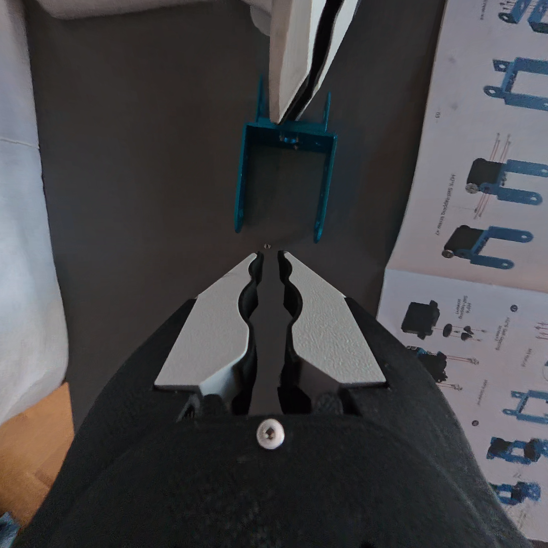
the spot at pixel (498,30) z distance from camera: 14.5 cm
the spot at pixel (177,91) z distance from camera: 15.7 cm
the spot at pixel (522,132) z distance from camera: 14.7 cm
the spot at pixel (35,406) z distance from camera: 141.2 cm
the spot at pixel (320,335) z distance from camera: 7.9 cm
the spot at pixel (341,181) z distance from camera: 16.2 cm
